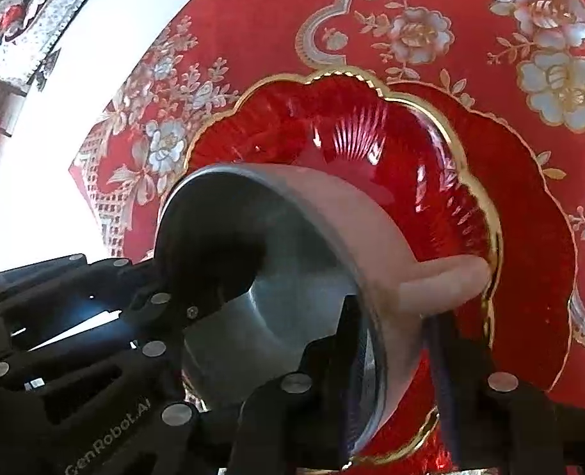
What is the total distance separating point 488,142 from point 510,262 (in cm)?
5.4

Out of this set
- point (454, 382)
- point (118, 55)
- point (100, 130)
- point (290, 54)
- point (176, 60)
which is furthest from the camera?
point (118, 55)

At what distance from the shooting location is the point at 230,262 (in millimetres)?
155

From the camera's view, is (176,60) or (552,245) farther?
(176,60)

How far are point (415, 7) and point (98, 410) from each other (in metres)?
0.283

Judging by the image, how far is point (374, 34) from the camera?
0.245m

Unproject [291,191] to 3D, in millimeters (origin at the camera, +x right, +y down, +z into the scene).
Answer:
(0, -13, 109)

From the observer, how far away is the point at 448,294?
10.0 centimetres

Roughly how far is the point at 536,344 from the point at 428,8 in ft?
0.740

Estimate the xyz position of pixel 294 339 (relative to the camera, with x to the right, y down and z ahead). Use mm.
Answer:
(0, 43, 164)

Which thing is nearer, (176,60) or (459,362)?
(459,362)

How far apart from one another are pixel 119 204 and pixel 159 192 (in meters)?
0.063

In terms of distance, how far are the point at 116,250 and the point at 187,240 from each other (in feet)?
0.784

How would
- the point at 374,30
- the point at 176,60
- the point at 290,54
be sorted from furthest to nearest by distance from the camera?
the point at 176,60
the point at 290,54
the point at 374,30

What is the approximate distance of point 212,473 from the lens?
7.4cm

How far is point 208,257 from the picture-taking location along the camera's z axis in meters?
0.153

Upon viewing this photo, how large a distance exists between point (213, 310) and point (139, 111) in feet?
0.983

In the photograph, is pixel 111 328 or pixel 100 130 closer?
pixel 111 328

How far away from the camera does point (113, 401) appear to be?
0.081 metres

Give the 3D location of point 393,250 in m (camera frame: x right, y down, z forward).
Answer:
(0.028, 0.004, 0.107)

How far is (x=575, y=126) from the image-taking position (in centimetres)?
17.2

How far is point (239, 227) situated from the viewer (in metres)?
0.156

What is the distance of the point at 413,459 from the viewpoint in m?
0.152
